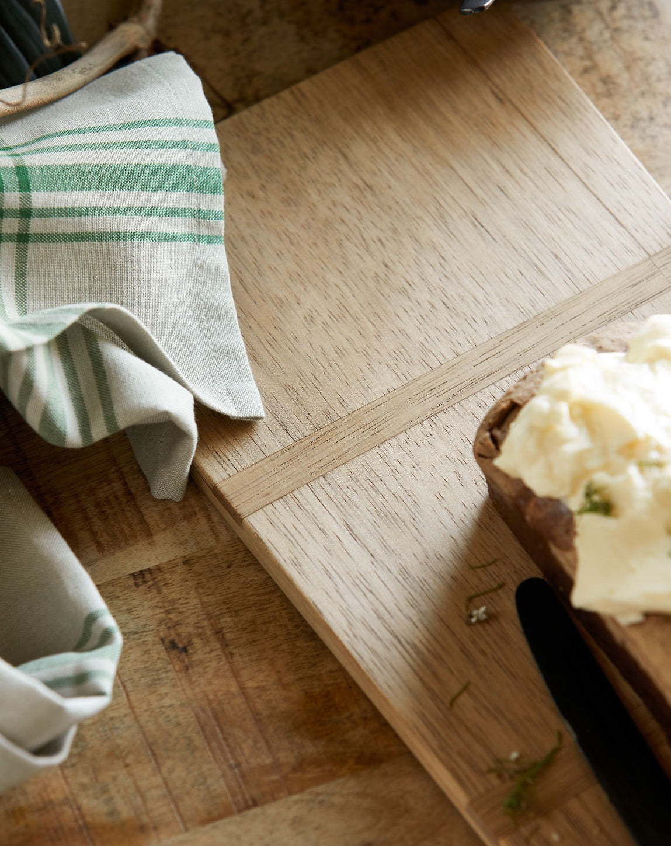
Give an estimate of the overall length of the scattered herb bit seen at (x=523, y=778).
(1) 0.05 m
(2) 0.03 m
(2)
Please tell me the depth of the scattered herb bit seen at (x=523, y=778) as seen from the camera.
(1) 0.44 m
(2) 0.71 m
(1)
